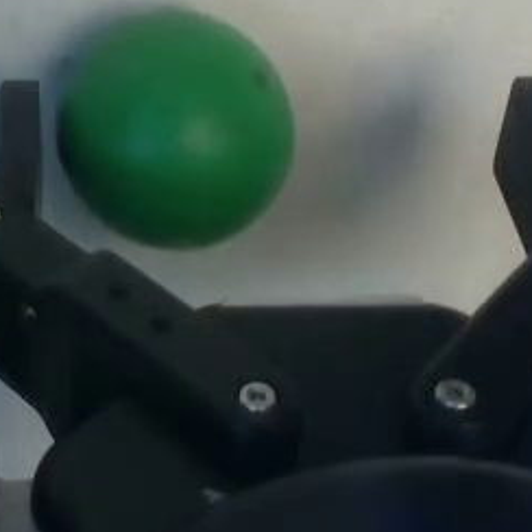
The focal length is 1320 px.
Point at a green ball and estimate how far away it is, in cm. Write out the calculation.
Pixel: (175, 127)
Opposite edges: (91, 44), (259, 212)
Apparent span = √((259 − 91)² + (212 − 44)²) = 238 px
True span ≈ 4.3 cm
Distance = focal length × true span ÷ apparent span = 1320 × 4.3 ÷ 238 = 23.8 cm
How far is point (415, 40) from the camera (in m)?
0.265
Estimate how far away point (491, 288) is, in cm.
30.7
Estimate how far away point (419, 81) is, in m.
0.271
